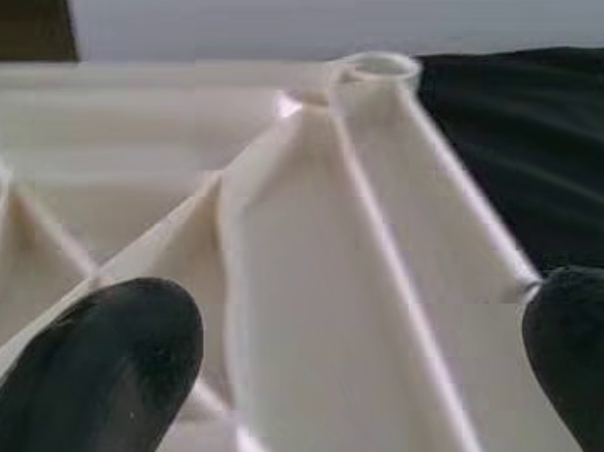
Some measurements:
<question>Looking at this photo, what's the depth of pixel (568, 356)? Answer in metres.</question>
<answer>0.089 m.</answer>
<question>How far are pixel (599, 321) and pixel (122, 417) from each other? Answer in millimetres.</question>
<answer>58 mm.</answer>
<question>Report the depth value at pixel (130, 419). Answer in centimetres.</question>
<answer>7.5 cm.</answer>
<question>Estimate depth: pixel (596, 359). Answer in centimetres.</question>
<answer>8.2 cm.</answer>
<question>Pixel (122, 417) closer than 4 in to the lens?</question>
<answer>Yes.</answer>
